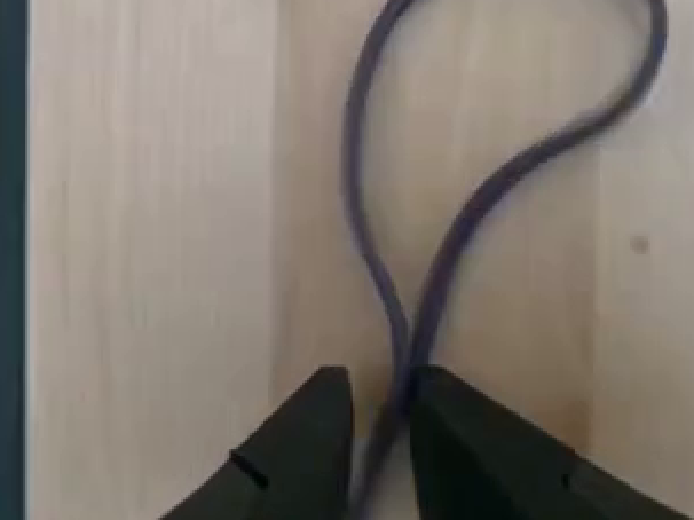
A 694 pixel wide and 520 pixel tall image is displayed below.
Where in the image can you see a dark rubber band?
(484, 106)

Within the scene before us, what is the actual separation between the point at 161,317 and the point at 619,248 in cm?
5.3

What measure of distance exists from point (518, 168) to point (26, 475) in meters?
0.07

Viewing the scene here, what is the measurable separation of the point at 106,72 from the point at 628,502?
72 mm

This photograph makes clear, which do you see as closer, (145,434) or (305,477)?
(305,477)

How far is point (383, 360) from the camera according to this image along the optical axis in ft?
0.28

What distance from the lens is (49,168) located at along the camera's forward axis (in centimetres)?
8.9

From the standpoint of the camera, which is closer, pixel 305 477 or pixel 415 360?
pixel 305 477

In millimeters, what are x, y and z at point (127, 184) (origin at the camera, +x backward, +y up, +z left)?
(-88, 9, 26)

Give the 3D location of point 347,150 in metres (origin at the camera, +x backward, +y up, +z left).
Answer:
(-0.084, 0.012, 0.000)

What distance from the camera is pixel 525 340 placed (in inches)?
3.32

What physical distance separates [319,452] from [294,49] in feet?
0.14

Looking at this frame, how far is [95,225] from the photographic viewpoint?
0.292ft

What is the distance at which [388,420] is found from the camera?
8.7 centimetres

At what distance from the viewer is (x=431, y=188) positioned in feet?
0.28

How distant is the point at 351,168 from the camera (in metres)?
0.08

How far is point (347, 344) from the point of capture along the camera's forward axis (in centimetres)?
8.4
